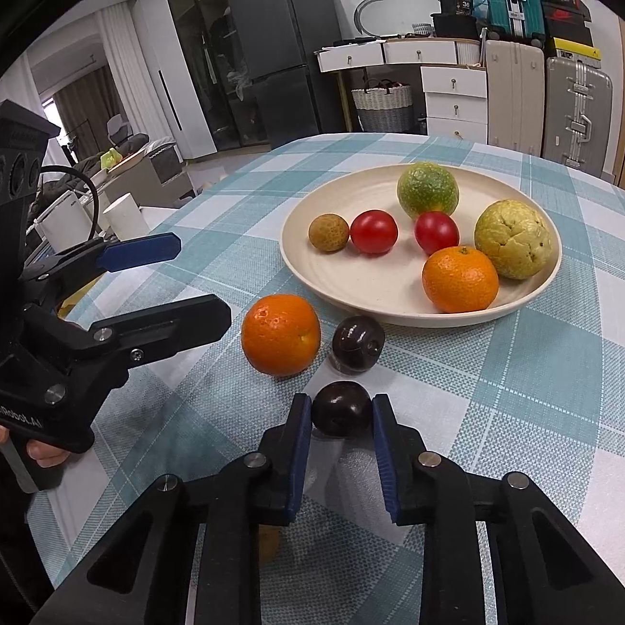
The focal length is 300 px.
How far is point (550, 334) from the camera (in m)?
0.137
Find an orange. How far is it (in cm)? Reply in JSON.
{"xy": [281, 328], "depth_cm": 12.9}
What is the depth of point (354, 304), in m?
0.137
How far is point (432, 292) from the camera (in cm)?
14.3
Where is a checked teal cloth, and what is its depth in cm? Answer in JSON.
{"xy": [586, 391], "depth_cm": 11.1}
